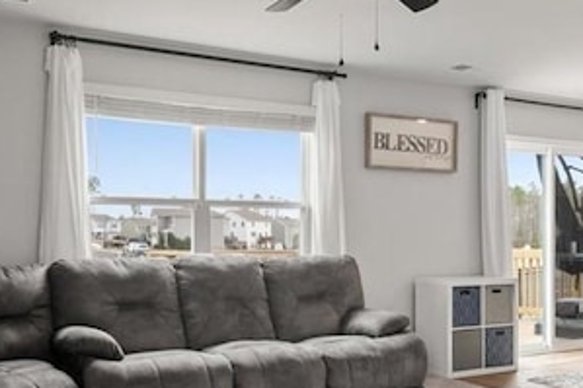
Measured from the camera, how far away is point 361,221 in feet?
18.7

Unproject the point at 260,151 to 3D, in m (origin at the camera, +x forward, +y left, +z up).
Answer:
(5.36, 0.25, 0.33)

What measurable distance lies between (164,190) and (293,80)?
1355 mm

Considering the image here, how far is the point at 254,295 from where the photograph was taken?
15.2 feet

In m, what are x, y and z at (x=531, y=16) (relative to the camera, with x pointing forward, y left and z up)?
(4.37, -1.47, 1.08)

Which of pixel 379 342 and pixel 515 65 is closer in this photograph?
pixel 379 342

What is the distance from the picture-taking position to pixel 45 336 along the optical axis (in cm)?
381

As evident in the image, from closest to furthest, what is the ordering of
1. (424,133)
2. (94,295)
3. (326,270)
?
(94,295) → (326,270) → (424,133)

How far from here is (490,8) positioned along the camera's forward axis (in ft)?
13.8

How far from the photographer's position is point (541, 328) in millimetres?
6942

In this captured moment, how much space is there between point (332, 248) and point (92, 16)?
2399 millimetres

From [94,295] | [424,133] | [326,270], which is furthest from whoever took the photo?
[424,133]

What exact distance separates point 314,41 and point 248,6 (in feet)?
2.72

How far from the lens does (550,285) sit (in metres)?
6.87

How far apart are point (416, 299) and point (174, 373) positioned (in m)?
2.88

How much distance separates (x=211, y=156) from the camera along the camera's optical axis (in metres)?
5.15

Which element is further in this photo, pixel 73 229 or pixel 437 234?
pixel 437 234

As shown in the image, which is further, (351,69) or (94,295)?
(351,69)

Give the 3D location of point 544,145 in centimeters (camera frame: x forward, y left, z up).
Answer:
(683, -248, 46)

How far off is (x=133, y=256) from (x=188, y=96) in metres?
1.21

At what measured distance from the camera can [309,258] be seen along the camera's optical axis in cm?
500

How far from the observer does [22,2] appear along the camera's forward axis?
13.2 feet

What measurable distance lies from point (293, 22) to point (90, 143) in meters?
1.59
